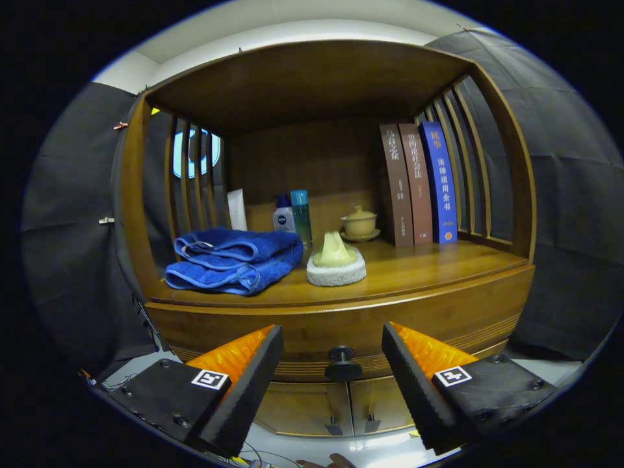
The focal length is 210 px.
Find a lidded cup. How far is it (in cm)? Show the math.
Position in the image: (359, 223)
Edges: (342, 223), (376, 223)
Size in the image = 376 - 342 = 34 px
Real size ≈ 7.1 cm
Distance = focal length × real size / size in the image = 210 × 7.1 / 34 = 43.9 cm
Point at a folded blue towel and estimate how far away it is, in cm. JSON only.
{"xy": [234, 260], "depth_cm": 25.1}
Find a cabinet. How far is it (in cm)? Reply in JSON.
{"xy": [333, 325], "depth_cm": 19.4}
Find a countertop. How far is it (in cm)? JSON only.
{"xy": [431, 273], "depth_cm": 23.7}
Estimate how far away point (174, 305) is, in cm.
19.9
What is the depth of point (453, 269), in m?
0.236
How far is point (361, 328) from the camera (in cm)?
19.4
